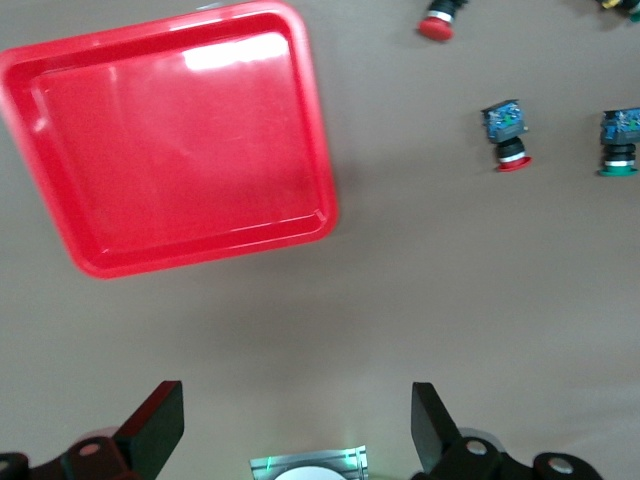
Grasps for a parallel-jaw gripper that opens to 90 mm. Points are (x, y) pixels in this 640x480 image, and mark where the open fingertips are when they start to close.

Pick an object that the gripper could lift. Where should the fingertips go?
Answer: [[479, 145], [528, 125]]

